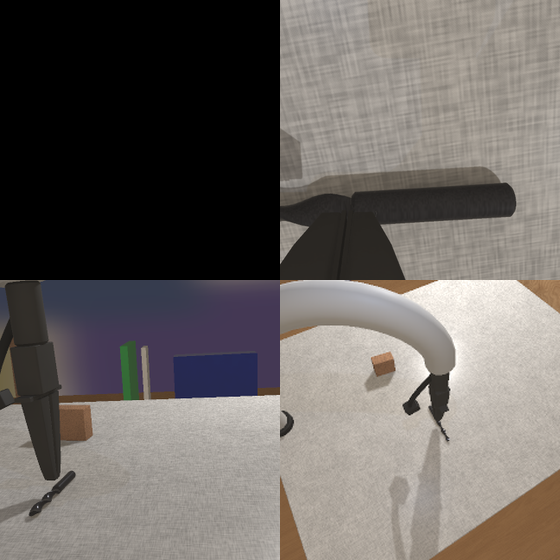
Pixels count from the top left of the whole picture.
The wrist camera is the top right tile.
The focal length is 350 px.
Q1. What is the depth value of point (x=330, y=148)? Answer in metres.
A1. 0.126

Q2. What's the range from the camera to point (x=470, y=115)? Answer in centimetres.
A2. 12.9

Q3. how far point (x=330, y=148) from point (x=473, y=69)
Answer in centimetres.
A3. 5.8

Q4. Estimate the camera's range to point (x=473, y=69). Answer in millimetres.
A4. 122

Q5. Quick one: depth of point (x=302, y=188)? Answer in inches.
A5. 5.2

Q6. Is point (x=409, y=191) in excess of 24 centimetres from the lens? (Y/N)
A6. N.

